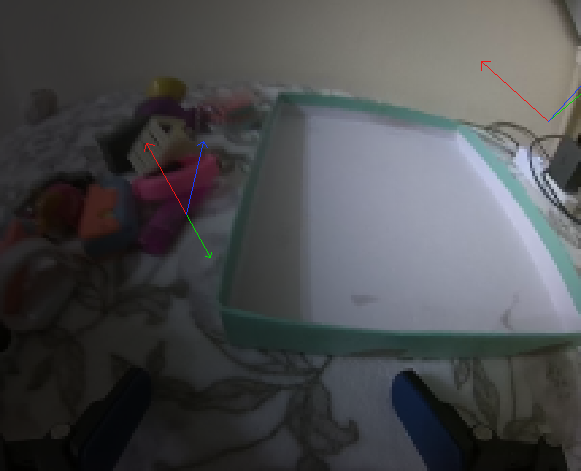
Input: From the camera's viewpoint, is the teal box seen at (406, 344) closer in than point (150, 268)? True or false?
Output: true
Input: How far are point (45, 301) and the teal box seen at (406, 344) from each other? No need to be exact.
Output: about 19 centimeters
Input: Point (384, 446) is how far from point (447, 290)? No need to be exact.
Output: about 9 centimeters
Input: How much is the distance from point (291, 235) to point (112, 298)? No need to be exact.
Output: about 11 centimeters
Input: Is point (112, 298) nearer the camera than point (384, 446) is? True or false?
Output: false
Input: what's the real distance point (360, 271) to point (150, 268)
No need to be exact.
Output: about 12 centimeters
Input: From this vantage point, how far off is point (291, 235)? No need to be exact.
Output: about 17 centimeters
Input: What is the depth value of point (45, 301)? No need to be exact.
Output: about 12 centimeters
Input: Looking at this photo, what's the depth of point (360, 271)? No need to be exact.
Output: about 15 centimeters
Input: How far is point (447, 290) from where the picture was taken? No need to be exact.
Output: about 14 centimeters
